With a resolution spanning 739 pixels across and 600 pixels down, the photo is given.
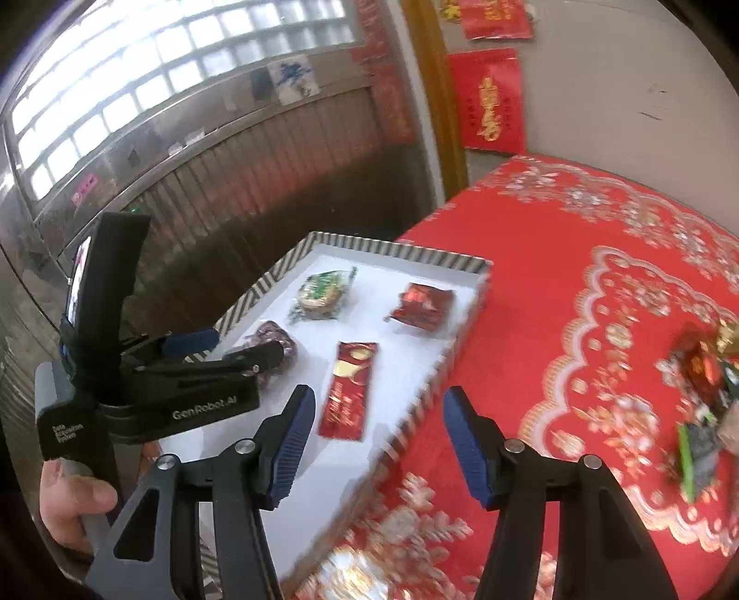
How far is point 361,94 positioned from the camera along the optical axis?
0.423 metres

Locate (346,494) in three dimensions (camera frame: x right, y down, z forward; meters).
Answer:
(-0.020, 0.119, 0.164)

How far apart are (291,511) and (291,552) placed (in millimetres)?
32

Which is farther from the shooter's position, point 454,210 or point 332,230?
point 332,230

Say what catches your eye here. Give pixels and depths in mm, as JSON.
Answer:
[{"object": "red patterned cloth", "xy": [578, 277], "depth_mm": 237}, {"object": "red foil pack", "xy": [423, 305], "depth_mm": 208}, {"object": "green-wrapped biscuit", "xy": [321, 293], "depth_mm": 274}, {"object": "long red bar", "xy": [349, 388], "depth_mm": 209}, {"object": "metal shutter door", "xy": [231, 185], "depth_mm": 358}]

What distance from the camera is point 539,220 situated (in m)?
0.314

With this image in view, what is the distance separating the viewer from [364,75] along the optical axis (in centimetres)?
40.2

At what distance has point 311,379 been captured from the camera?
0.236m

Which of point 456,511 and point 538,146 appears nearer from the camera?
point 456,511

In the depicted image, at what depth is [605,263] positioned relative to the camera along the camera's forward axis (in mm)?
237

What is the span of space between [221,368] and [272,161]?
385mm

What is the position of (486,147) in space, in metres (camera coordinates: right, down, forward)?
(0.263, -0.407, 0.554)

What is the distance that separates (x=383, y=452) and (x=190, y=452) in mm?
201

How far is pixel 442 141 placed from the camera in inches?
22.60

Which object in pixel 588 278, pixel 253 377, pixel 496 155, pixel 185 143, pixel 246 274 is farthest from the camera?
pixel 496 155

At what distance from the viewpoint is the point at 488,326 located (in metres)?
0.231

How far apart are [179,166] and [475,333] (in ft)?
1.405

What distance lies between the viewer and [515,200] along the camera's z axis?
357 mm
